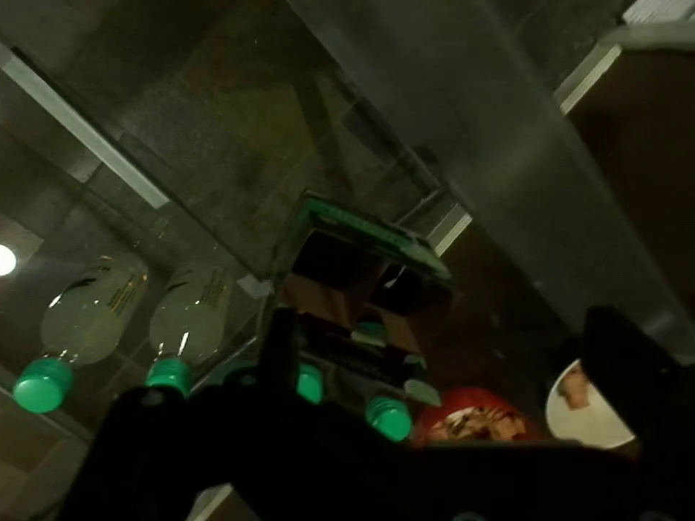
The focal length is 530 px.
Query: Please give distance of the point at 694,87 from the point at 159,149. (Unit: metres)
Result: 1.003
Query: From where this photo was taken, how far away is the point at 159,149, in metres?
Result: 1.148
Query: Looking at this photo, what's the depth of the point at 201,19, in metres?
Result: 1.063
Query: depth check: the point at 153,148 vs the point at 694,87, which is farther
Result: point at 153,148
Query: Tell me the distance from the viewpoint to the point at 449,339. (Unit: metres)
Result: 0.524
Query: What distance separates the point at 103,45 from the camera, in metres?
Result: 1.062
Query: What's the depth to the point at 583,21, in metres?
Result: 1.144
